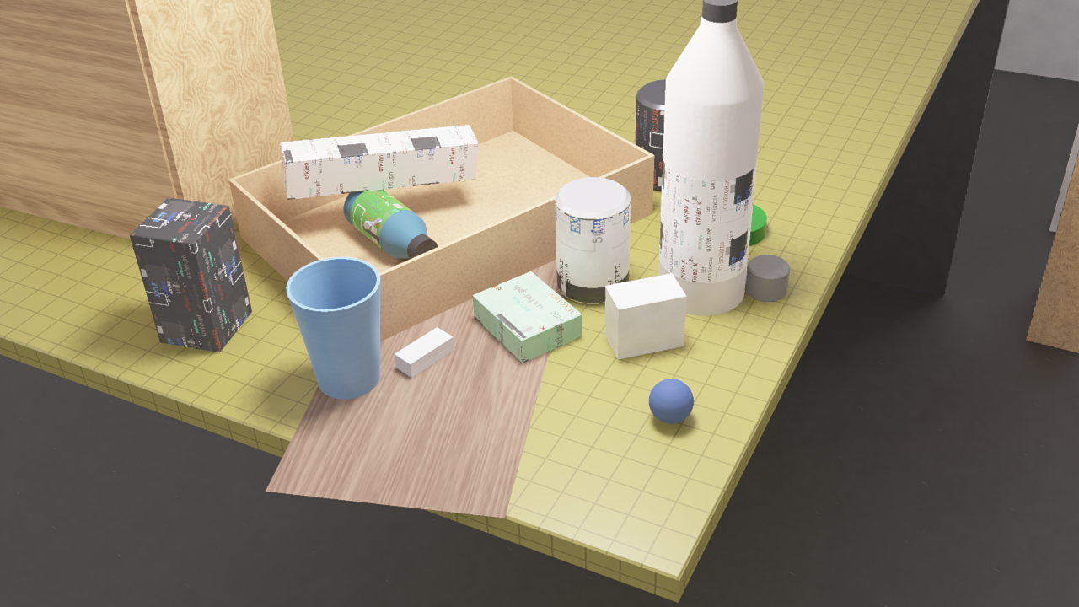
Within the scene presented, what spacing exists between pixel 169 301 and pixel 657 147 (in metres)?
0.56

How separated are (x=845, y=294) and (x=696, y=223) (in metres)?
1.68

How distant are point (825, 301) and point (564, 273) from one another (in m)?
0.27

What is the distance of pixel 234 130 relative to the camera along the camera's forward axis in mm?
1282

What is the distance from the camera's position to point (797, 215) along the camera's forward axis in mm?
1297

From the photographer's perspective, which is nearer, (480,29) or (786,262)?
(786,262)

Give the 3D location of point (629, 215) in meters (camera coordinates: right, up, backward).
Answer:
(0.088, 0.086, -1.136)

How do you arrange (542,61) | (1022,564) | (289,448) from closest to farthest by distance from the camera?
(289,448) < (542,61) < (1022,564)

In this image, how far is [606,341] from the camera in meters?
1.13

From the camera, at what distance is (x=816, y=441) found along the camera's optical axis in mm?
2293

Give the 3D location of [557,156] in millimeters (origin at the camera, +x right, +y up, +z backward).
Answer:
(22, 179, -1410)

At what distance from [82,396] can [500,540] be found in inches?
39.23

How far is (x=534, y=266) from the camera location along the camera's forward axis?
4.019 ft

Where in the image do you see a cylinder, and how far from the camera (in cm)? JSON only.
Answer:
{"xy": [767, 278], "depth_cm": 115.1}

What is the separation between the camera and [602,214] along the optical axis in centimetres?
110.9

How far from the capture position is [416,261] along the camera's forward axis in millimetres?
1117

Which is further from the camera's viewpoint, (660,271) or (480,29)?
(480,29)

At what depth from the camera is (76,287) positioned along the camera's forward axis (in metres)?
1.23
